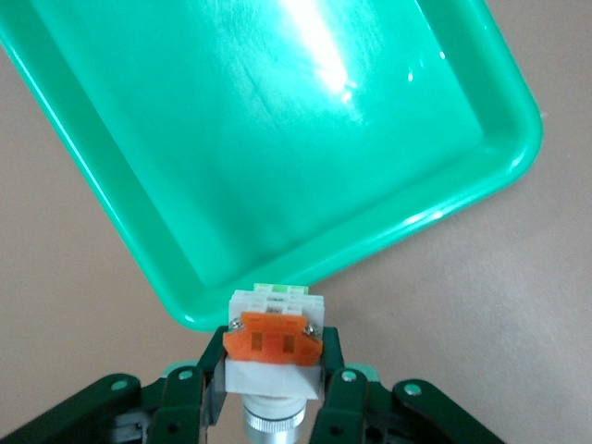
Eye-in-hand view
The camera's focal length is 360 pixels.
How far away from the viewer does the spot at pixel <459, 300> sit? -> 23.5 centimeters
How far do you reckon the white-grey button seen at <275, 347> is from the spot at pixel <254, 226>? -> 12.7 centimeters
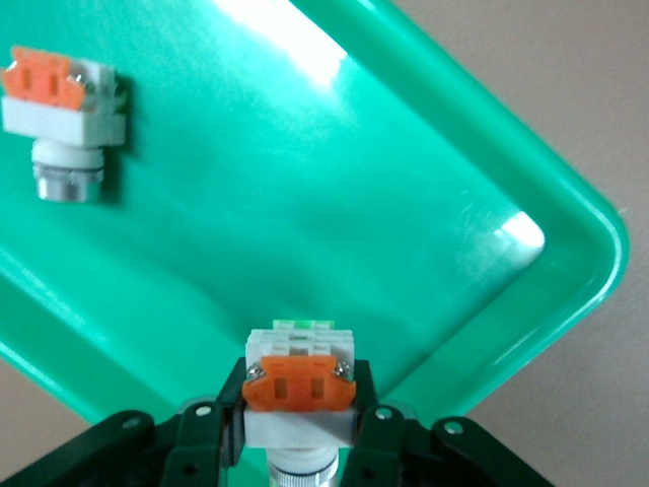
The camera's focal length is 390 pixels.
How far away from the viewer does the white-grey button seen at <301, 391> sit? -> 12.6 centimeters
How far do you reckon the green tray seen at <427, 202> is from the spot at pixel <250, 108>? -> 9.2 centimeters
